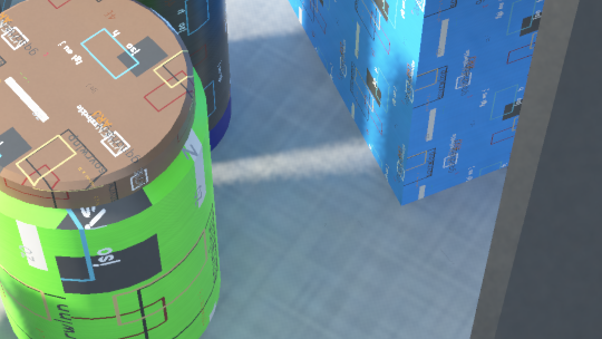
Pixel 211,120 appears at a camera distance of 62.3cm.
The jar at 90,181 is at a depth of 47.0cm.
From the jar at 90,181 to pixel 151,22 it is 6.1cm.
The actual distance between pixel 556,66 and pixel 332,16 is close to 34.1cm.
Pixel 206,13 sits 56.6cm from the camera.
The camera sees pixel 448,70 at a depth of 55.7cm.
